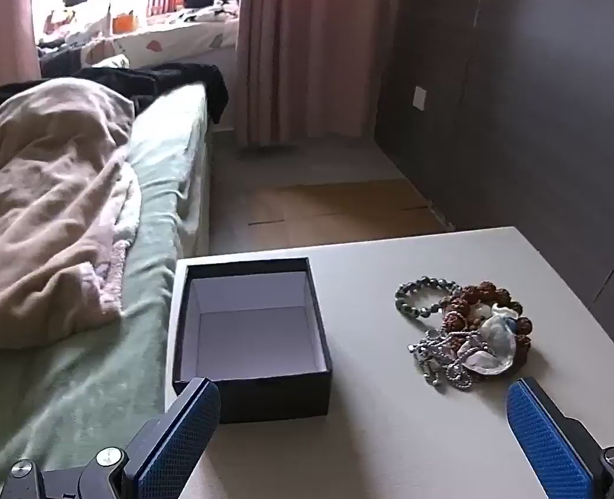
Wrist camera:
What depth does the camera see point (x=549, y=366) at? Answer in a sentence.
The camera is 26.6 cm from point (x=549, y=366).
Quick one: point (x=393, y=235) or point (x=357, y=294), which is farther out from the camera? Answer in a sentence.
Point (x=393, y=235) is further away.
How far apart, point to point, are point (x=578, y=93) and point (x=357, y=294)? Tell me briefly.
70.8 cm
Which one's further back, point (x=354, y=348) or point (x=578, y=93)? Tell me briefly.
Farther: point (x=578, y=93)
What's the z-distance of point (x=211, y=39) from the camera? Tell me briefly.
Roughly 138.2 cm from the viewpoint.
Give the depth of point (x=113, y=237) relative to the camera. Answer in a sentence.
Its depth is about 39.9 cm.
How far would I have to move to get from point (x=211, y=39) to point (x=393, y=235) in a straight line? Tell me briefly.
roughly 117.3 cm
